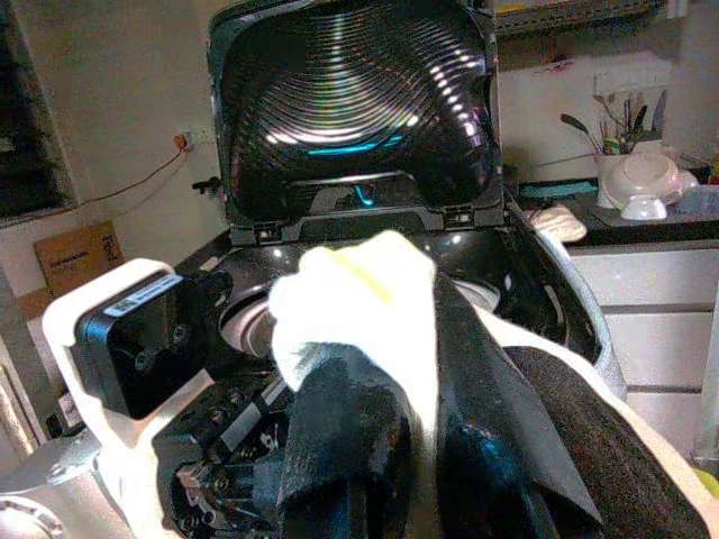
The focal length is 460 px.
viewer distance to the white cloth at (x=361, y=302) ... 7.3 cm
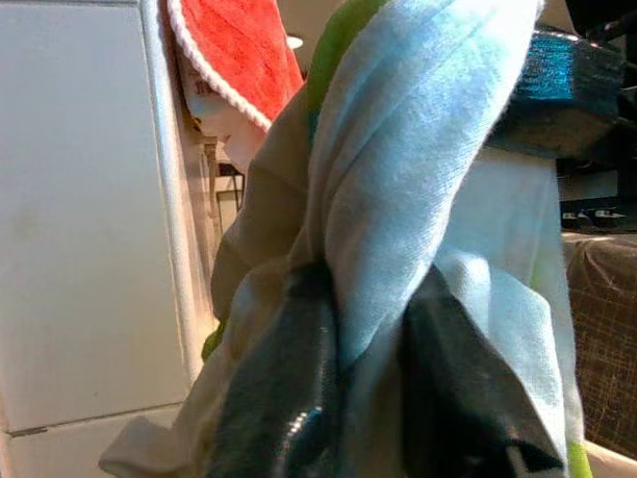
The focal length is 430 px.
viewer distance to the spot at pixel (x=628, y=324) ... 56.7 cm
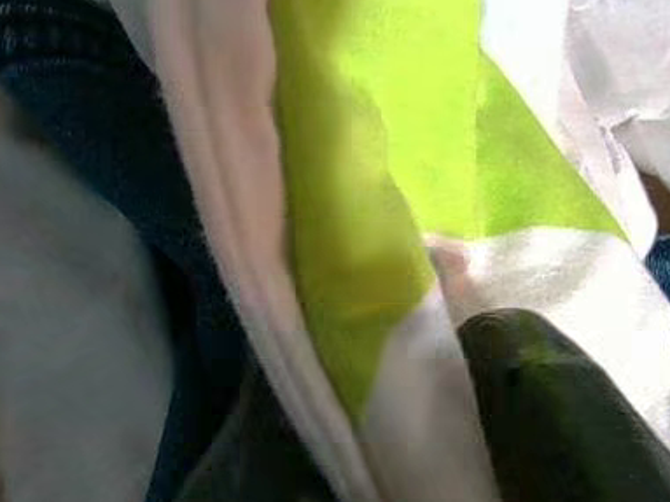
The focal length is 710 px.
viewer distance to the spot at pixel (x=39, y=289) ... 10.1 cm
